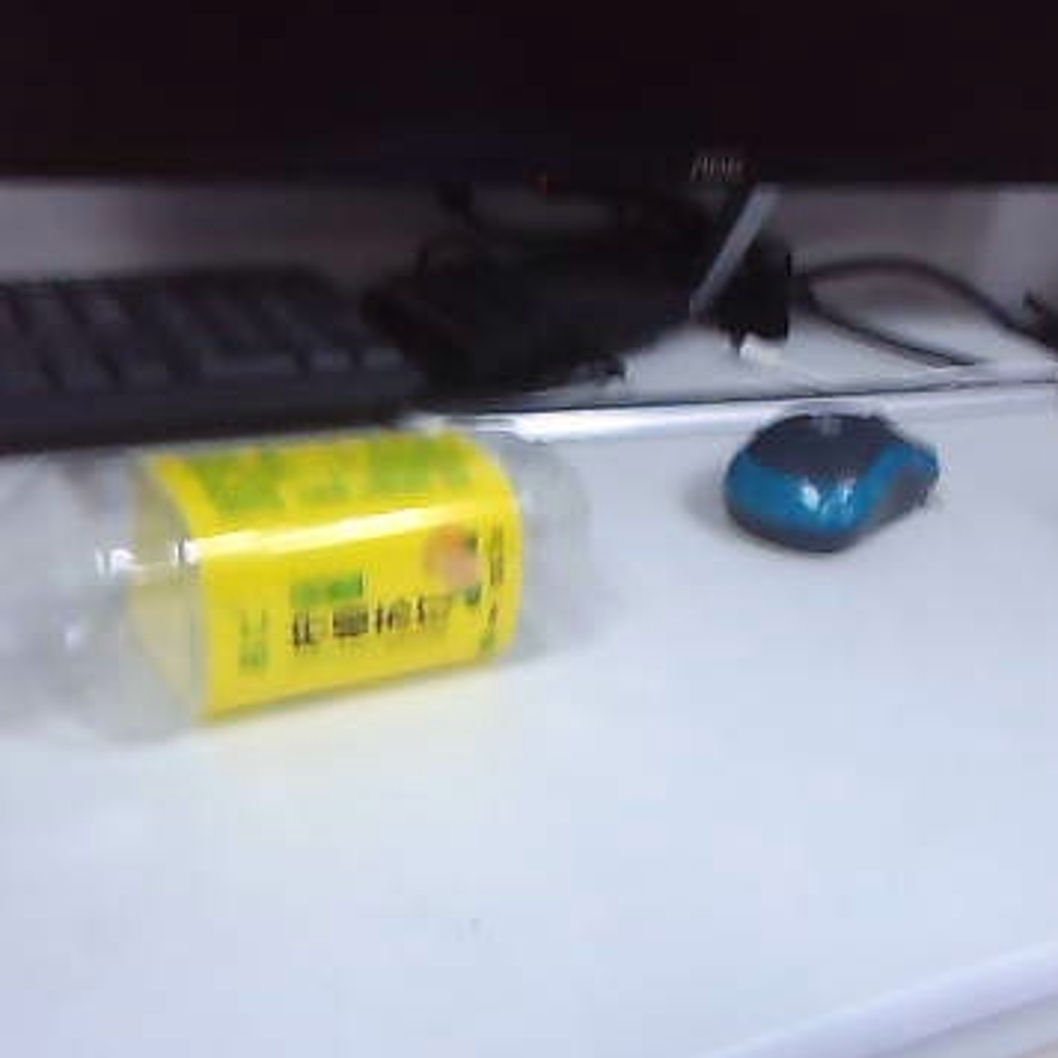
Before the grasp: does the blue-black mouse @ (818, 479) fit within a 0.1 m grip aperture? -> Yes.
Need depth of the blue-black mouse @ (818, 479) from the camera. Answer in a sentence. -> The range from the camera to the blue-black mouse @ (818, 479) is 0.450 m.
